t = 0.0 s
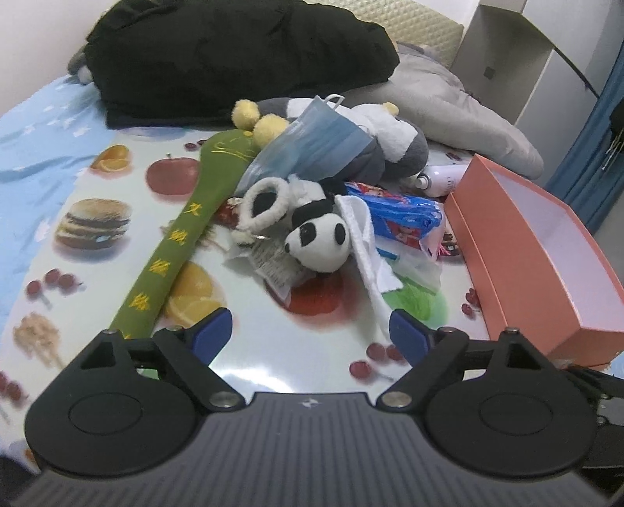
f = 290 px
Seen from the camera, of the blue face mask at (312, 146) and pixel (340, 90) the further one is pixel (340, 90).
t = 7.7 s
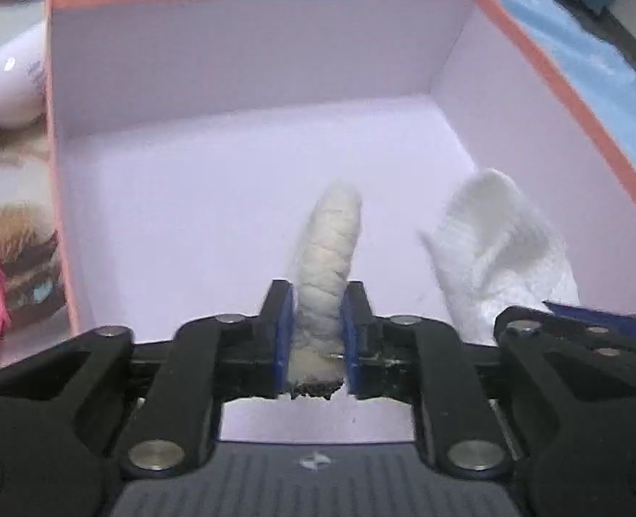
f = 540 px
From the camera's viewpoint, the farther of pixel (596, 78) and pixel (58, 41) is pixel (596, 78).
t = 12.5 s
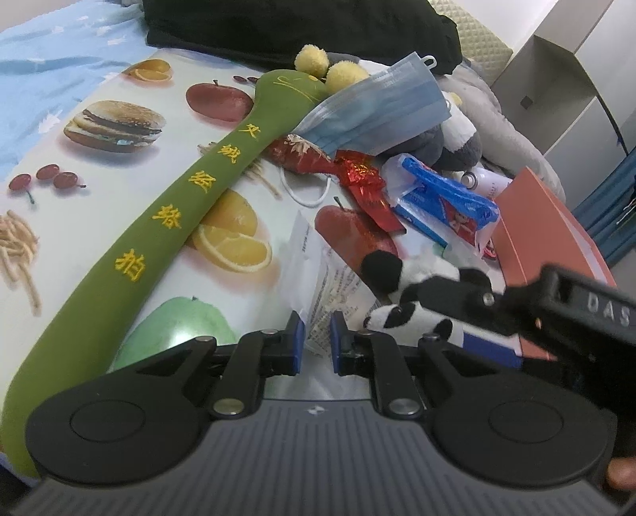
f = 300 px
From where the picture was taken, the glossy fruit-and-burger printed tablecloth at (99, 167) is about 17 cm away.
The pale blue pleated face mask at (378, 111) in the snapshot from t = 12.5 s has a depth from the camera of 28 cm.
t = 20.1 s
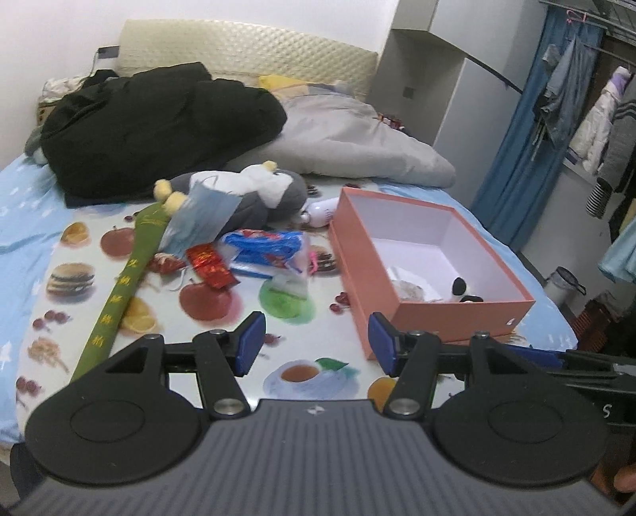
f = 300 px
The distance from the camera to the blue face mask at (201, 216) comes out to 47 cm.
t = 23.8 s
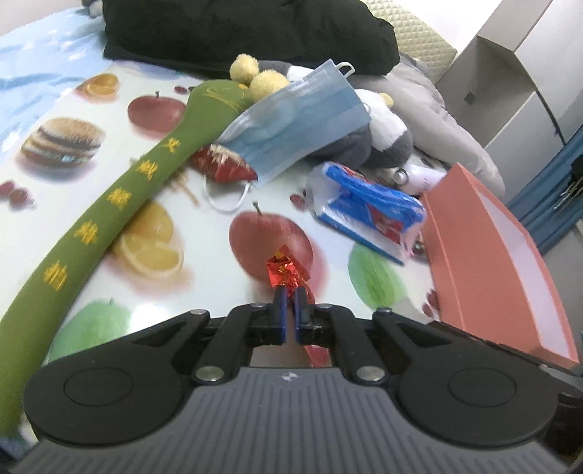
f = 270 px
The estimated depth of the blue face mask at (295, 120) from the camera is 28 cm.
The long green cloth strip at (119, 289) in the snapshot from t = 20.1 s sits 36 cm from the camera.
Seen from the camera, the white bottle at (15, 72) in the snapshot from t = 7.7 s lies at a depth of 29 cm.
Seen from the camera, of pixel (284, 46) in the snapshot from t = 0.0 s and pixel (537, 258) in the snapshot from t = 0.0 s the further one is pixel (284, 46) in the snapshot from t = 0.0 s.
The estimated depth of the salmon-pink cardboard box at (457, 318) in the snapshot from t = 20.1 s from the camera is 40 cm.
